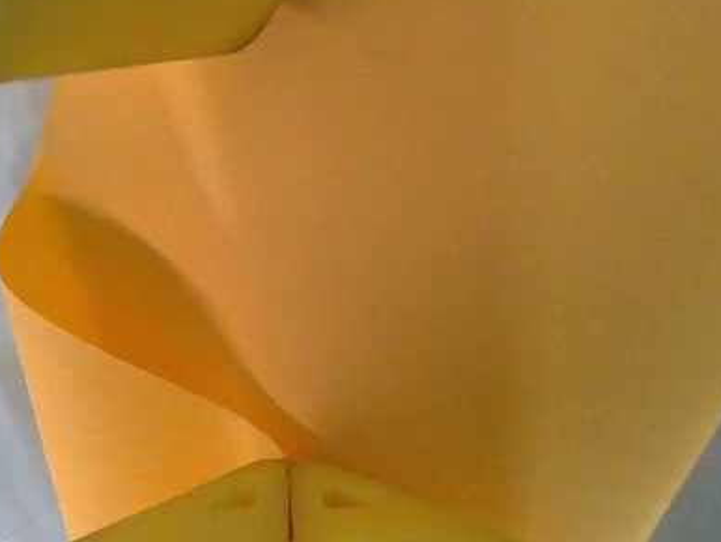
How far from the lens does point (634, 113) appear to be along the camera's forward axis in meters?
0.073

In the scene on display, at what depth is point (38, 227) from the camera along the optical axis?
4.43 inches

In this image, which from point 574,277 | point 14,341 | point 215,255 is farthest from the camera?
point 14,341

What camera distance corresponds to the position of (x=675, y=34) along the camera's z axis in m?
0.070

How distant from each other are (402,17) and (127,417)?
0.232 feet

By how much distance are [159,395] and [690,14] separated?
0.082m

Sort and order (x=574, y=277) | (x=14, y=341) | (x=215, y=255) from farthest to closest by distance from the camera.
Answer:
(x=14, y=341)
(x=215, y=255)
(x=574, y=277)

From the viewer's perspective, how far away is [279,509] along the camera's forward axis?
0.078 m

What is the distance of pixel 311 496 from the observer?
8.1 cm

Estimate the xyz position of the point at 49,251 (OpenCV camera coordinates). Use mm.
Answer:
(-49, -3, 111)

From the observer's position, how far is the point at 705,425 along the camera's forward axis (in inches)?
2.98

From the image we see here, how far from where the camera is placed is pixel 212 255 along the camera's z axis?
0.326 ft

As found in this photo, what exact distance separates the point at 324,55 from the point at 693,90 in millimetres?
40

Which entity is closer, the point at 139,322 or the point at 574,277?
the point at 574,277

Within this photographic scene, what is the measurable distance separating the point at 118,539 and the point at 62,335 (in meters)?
0.051

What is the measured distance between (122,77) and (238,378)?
0.045 m

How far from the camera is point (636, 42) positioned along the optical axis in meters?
0.071

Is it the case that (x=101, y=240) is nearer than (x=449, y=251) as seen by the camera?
No

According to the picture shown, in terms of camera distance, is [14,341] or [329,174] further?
[14,341]

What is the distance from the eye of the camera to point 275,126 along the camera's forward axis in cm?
9.1

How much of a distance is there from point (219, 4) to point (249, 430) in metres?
0.057

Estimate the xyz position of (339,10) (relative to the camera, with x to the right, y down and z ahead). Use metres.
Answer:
(-0.003, -0.030, 0.084)

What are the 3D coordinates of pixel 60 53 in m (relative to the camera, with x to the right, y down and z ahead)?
(-0.025, -0.018, 0.058)
